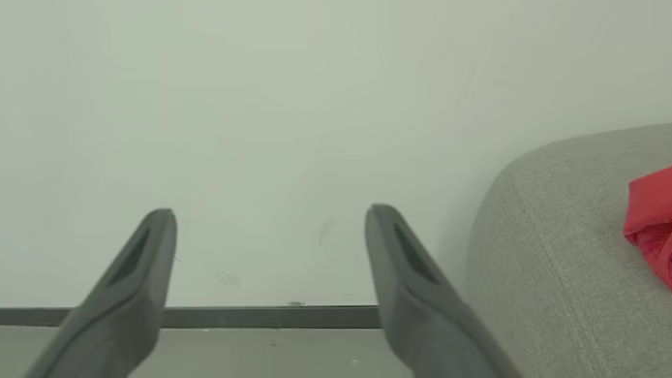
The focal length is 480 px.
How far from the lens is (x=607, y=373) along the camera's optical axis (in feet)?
0.943

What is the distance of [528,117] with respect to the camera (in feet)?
1.842

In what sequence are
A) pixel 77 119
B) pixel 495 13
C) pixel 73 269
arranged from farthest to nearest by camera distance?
pixel 73 269 > pixel 77 119 > pixel 495 13

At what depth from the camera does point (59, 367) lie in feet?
0.209

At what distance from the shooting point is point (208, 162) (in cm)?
62.8

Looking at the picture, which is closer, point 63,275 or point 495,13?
point 495,13

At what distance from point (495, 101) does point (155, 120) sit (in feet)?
1.322

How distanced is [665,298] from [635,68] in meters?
0.303

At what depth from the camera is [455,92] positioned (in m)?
0.552

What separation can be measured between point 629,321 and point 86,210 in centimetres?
67.5

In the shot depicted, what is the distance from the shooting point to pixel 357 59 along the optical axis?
54.2 cm

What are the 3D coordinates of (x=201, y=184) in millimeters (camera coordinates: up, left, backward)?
(7, 183, -649)

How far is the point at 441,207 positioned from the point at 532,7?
9.62 inches

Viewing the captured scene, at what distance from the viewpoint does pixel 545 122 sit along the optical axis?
56.2cm

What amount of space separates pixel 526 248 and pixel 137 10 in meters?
0.467

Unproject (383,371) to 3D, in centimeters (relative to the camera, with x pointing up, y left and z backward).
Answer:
(-25.9, -6.8, -69.8)

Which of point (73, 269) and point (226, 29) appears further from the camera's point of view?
point (73, 269)

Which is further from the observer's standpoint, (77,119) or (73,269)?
(73,269)

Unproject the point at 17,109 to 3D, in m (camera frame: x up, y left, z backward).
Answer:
(0.114, 0.441, -0.609)

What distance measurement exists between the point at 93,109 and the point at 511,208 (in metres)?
0.510

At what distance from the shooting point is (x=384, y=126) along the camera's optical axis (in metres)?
0.581

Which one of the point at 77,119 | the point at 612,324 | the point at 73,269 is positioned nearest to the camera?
the point at 612,324

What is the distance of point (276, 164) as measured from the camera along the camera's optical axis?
621 millimetres
